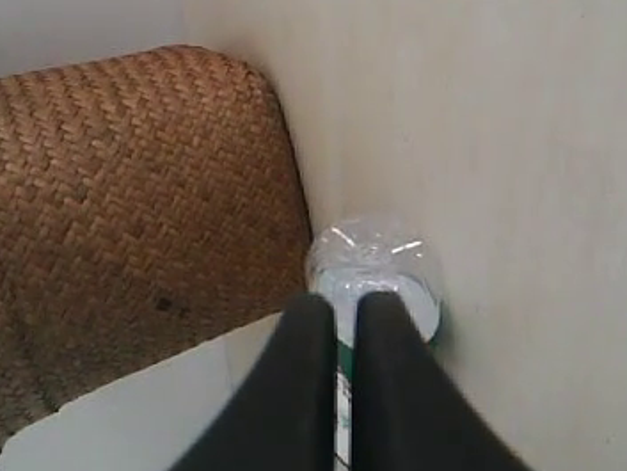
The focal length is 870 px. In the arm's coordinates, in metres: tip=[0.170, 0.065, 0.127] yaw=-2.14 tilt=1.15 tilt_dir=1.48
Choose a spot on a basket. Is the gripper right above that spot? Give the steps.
Basket: at (80, 231)
Where the gripper would land: right of the image
Offset right in the image ≈ -0.275 m
Offset up in the image ≈ -0.286 m
Image right, in the arm's axes = (cos(yaw), sin(yaw)) = (cos(-2.14), sin(-2.14)) = (-0.539, -0.842)
Image up, in the arm's axes = (-sin(yaw), cos(yaw)) = (0.842, -0.539)
Move = offset right · image right + offset up · image up = -0.275 · (-0.539, -0.842) + (-0.286) · (0.842, -0.539) = (-0.093, 0.386) m
Target = tip + move = (0.170, 0.065) + (-0.093, 0.386) = (0.077, 0.451) m
Distance to move = √((-0.093)² + 0.386²) = 0.397 m
Lined up (within 0.02 m)? 0.397 ≥ 0.02, so no
